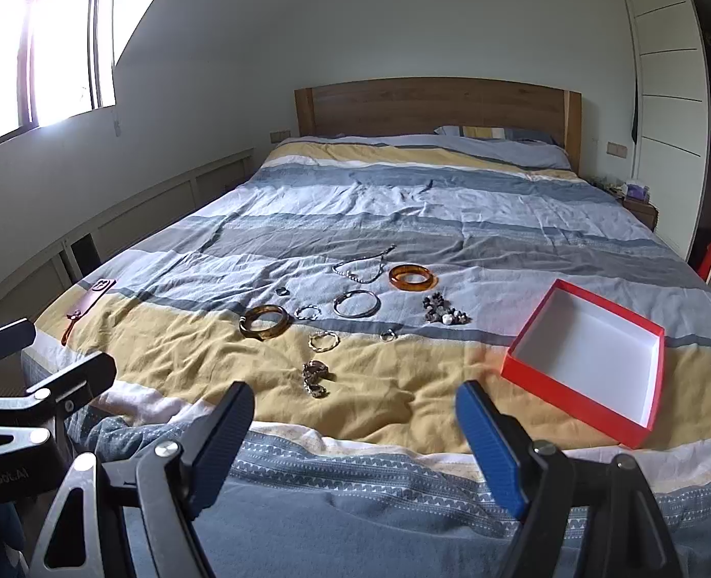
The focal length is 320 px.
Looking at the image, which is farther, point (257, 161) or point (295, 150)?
point (257, 161)

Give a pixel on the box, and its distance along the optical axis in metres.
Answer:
[585, 359], 0.332 metres

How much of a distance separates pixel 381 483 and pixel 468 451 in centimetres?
11.1

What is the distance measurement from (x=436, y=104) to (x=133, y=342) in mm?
1919

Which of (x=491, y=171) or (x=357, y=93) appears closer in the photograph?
(x=491, y=171)

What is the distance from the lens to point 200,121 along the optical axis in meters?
1.60

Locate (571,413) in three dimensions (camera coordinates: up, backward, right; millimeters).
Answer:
(-135, -267, 239)

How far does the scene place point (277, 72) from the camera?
1.80 m

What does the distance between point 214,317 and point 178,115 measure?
5.385 ft

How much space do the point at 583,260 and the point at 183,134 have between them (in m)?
1.98

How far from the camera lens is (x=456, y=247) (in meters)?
0.63

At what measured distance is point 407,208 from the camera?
0.83m

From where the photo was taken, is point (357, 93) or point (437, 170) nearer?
point (437, 170)

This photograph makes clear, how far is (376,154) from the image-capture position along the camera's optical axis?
4.907ft

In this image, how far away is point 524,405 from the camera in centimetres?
29.8

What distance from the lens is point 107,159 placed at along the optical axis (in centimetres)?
106.0

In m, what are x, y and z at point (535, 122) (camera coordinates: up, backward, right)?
(1.019, -1.488, 1.092)

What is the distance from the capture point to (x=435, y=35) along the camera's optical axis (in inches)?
56.23
